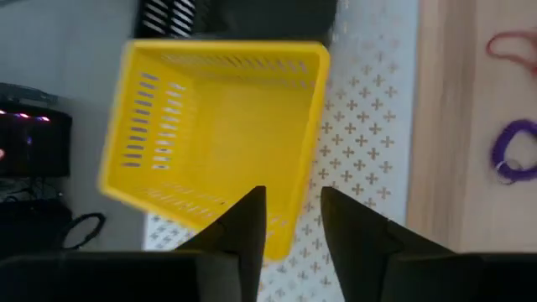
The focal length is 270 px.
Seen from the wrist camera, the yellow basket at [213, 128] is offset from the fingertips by 0.06 m to the left.
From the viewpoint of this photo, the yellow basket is 0.23 m away.
